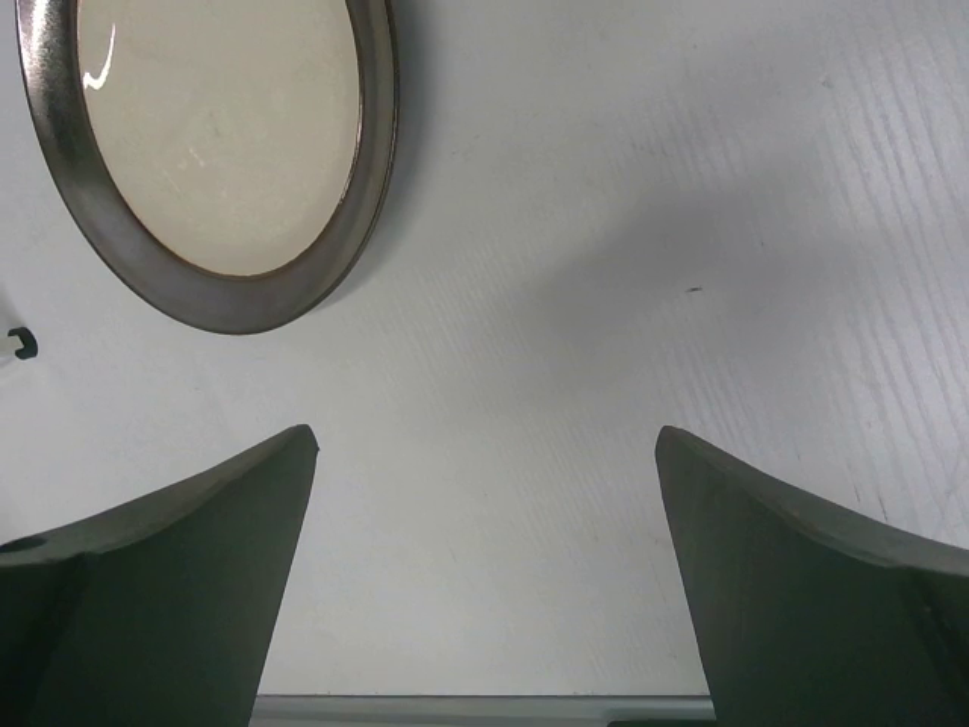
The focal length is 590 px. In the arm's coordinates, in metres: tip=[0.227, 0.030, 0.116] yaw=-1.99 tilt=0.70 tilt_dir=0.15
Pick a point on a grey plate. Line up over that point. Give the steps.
Grey plate: at (209, 302)
Spot straight below the gripper: (593, 341)
Gap right in the image ≈ -0.187 m
Gap up in the image ≈ 0.007 m
Image right, in the arm's axes = (cos(yaw), sin(yaw)) = (cos(-1.99), sin(-1.99)) = (-0.407, -0.913)
Image up, in the arm's axes = (-sin(yaw), cos(yaw)) = (0.913, -0.407)
Move = gap right * image right + gap up * image up = -0.187 * (-0.407, -0.913) + 0.007 * (0.913, -0.407) = (0.082, 0.168) m
Goal = tip + move = (0.227, 0.030) + (0.082, 0.168) = (0.309, 0.198) m
Distance to move = sqrt(0.082^2 + 0.168^2) = 0.187 m
Already lined up (within 0.02 m)? 0.187 >= 0.02, so no
